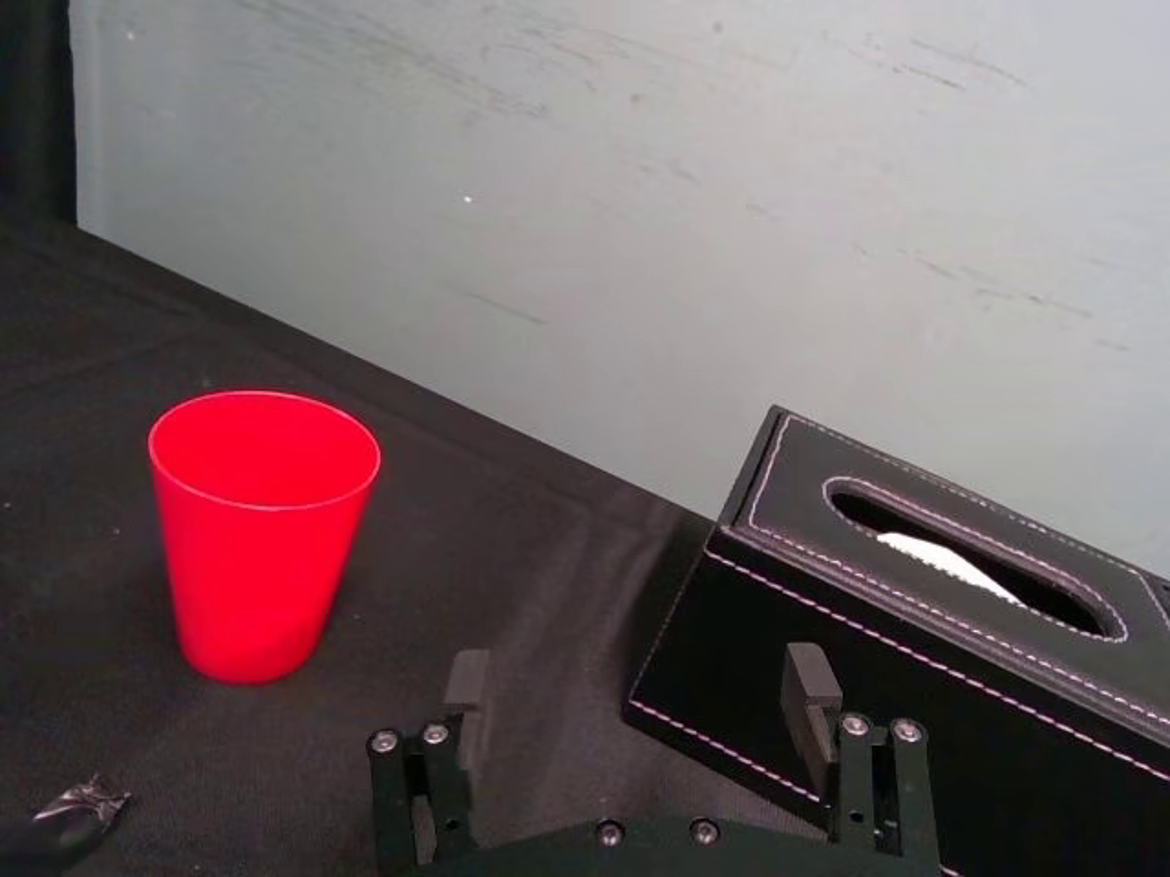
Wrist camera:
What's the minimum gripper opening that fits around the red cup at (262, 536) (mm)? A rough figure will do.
about 58mm

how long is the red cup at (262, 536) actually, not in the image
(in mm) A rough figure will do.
about 94mm

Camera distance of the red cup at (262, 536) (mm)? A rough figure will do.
about 195mm

